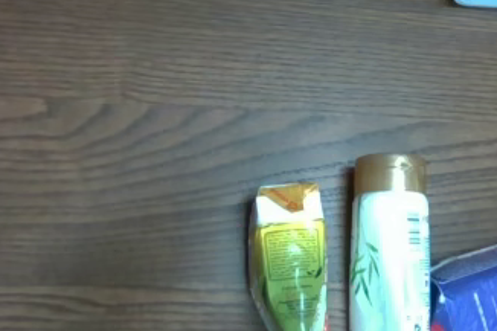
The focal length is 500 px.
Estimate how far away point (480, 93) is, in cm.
37.7
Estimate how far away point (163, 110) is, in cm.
33.7
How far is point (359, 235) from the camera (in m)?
0.320
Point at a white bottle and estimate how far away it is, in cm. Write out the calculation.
Position in the image: (389, 240)
Opposite edges: (349, 317), (429, 317)
Size in pixels = 429 - 349 = 80 px
Real size ≈ 5.2 cm
Distance from the camera = focal length × real size / size in pixels = 500 × 5.2 / 80 = 32.5 cm
